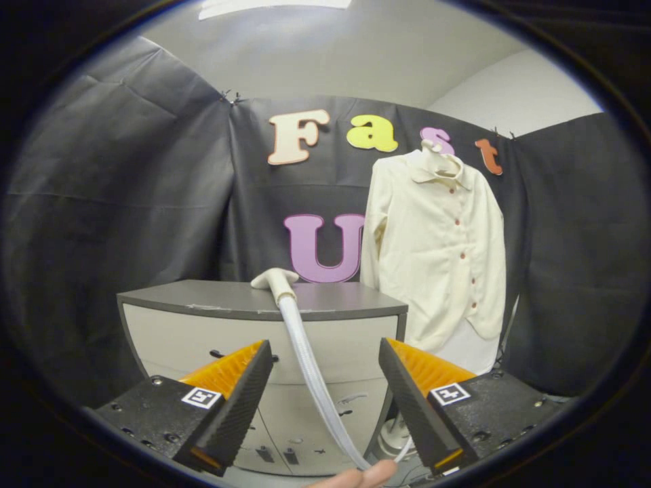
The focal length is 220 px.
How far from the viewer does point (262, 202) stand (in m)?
0.799

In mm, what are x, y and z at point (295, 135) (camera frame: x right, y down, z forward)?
(-124, -510, 800)

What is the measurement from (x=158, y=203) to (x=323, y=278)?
2.167ft

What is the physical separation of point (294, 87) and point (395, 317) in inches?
88.68

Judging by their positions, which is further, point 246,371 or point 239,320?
point 239,320

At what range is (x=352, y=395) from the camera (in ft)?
0.994

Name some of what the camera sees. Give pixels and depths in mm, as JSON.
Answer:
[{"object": "grey cabinet", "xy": [260, 318], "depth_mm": 299}, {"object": "cream button-up shirt", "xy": [437, 251], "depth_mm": 484}]

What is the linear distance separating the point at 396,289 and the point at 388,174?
0.317 m

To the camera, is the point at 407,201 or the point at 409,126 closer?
the point at 407,201

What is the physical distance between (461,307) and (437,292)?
0.315 feet

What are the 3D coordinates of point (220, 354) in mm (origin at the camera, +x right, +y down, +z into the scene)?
(-172, 201, 287)

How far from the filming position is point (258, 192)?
0.791 metres

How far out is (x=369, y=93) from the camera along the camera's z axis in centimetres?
180.6

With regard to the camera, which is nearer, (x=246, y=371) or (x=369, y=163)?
(x=246, y=371)

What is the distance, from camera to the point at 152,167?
48.3cm

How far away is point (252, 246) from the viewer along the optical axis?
778mm

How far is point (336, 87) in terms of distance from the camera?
1.689 m

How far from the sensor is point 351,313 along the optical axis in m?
0.313
